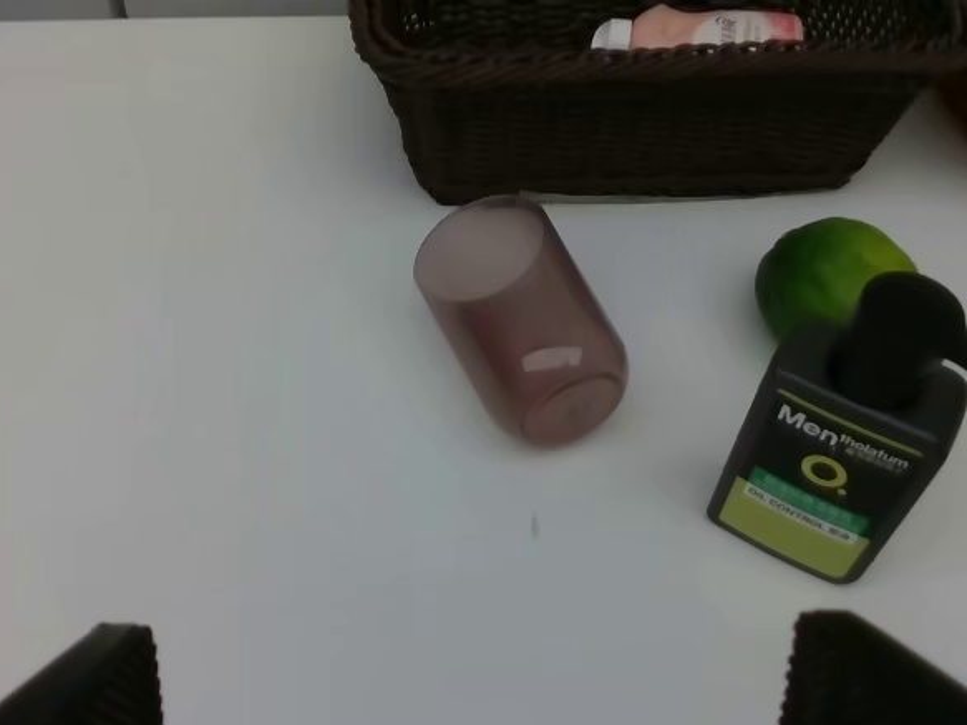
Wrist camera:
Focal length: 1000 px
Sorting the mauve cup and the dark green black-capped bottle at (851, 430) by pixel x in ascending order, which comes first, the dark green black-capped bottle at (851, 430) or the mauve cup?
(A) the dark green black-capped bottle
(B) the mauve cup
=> B
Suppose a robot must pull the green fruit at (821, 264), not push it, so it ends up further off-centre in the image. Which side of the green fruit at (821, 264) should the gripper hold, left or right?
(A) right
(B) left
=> A
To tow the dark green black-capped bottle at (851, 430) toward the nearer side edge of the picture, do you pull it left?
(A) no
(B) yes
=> A
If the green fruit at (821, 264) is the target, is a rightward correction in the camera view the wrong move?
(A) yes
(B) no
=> B
